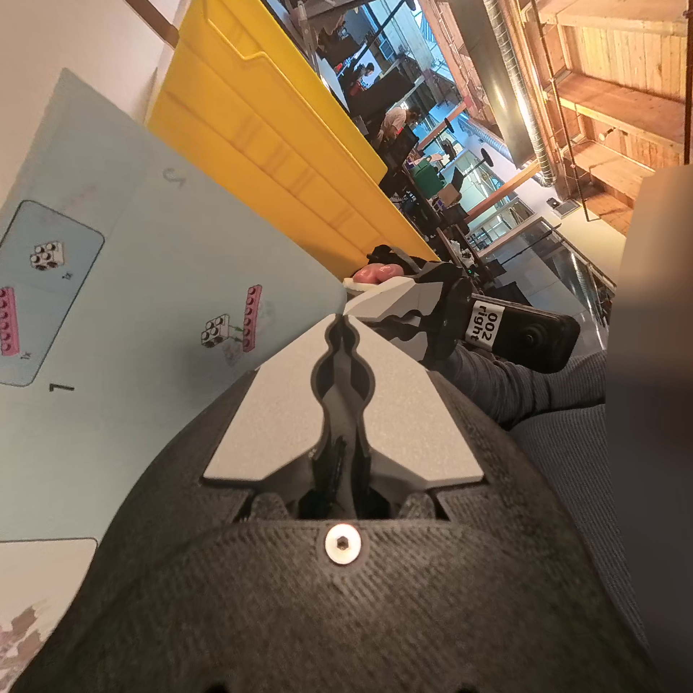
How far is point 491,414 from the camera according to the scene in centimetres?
40.1

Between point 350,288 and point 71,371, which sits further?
point 350,288

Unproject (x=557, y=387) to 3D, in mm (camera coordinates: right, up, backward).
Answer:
(291, -56, -402)

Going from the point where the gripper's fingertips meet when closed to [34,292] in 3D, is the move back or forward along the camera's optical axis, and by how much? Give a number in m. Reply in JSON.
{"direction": "back", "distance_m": 0.054}

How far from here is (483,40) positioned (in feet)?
15.007

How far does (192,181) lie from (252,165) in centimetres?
11.2

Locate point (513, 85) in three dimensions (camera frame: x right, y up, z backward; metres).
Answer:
(2.713, 4.250, -4.725)

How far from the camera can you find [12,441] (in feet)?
0.286

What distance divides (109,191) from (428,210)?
4.665m

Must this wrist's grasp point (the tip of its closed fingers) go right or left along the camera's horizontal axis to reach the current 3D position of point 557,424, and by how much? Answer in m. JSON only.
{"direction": "right", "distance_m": 0.264}

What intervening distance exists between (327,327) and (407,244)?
196 millimetres

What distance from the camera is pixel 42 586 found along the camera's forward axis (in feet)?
0.256

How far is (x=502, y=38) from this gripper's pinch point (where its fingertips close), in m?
6.555

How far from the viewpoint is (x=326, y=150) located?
0.196 metres

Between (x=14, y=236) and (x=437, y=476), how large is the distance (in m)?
0.145

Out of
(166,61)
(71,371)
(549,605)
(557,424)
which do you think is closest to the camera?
(549,605)

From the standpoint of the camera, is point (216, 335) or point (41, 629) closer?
point (41, 629)

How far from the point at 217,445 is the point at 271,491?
0.062ft

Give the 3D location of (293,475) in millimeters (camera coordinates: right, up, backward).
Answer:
(-12, -30, -67)

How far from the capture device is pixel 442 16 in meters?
4.807

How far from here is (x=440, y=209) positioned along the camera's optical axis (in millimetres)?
4376

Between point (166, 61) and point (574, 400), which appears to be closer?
point (166, 61)

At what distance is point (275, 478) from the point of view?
0.065 meters

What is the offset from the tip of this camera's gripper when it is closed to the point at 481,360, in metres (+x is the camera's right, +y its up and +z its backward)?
(0.192, -0.034, -0.262)

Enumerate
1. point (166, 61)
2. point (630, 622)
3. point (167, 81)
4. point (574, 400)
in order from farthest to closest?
point (574, 400) → point (630, 622) → point (166, 61) → point (167, 81)

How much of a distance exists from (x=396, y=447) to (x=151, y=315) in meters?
0.109

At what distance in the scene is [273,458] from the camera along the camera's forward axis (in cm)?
6.8
